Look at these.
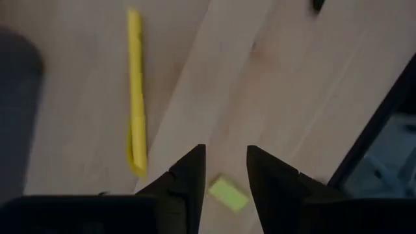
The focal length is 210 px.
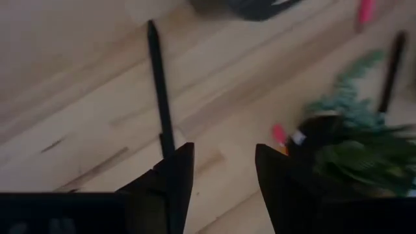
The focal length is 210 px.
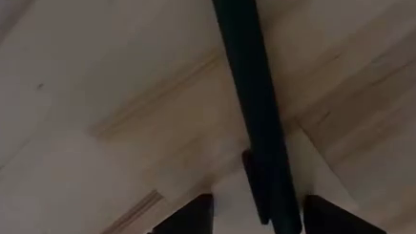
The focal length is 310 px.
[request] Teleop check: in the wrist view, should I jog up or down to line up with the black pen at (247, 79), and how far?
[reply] Up: 47 mm.
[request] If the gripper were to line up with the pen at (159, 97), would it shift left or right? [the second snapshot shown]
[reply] Left.
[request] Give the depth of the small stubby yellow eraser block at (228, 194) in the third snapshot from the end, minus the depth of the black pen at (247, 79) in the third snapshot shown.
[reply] 146 mm.
